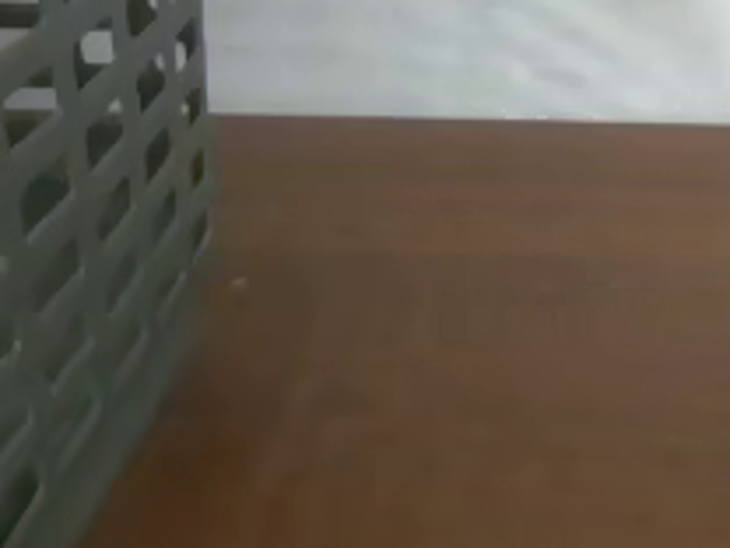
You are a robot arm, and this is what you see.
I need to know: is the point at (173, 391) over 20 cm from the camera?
Yes.
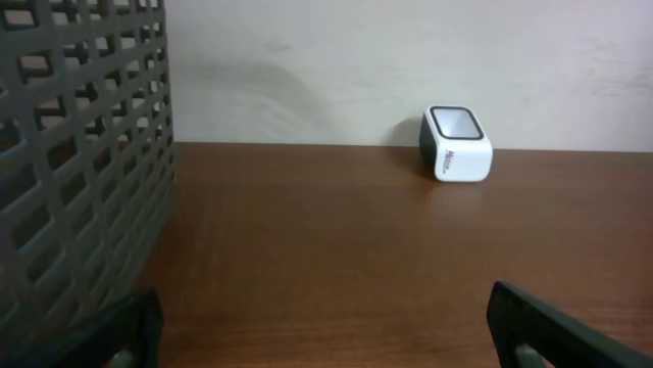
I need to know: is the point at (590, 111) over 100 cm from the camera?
No.
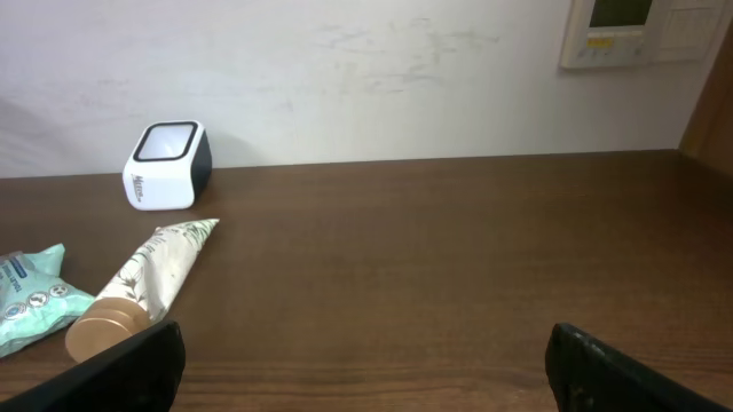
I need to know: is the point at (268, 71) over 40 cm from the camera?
Yes.
